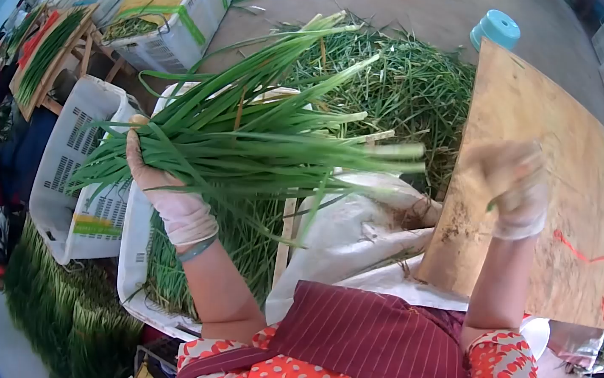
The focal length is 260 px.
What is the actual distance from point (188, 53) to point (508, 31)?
1.506 m

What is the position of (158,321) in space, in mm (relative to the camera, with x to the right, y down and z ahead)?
(-379, 348, 539)

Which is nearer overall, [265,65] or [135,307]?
[265,65]

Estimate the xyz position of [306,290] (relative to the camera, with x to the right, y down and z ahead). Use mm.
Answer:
(3, 124, 301)

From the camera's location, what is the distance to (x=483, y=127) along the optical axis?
1.332 ft

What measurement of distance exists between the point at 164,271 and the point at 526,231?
2.578 ft

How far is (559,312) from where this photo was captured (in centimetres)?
29.6

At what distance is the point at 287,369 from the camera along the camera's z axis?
202 mm

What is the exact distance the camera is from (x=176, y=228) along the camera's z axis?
27.4 cm

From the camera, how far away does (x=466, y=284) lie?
37.0cm

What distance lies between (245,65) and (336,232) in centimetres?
30.5

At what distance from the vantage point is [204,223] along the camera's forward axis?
29.1 centimetres

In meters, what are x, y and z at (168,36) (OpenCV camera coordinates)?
(-0.537, -0.557, 0.777)

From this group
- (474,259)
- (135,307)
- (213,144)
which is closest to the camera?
(213,144)

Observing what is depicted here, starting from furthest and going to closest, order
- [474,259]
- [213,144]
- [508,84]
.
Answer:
1. [508,84]
2. [474,259]
3. [213,144]

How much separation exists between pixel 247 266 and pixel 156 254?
0.938ft

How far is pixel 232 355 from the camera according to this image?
8.53 inches

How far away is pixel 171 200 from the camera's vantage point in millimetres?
269

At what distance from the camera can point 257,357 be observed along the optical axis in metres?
0.215

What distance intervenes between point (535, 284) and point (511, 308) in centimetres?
21.8

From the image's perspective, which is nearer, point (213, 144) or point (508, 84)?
point (213, 144)

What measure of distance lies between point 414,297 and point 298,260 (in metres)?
0.211
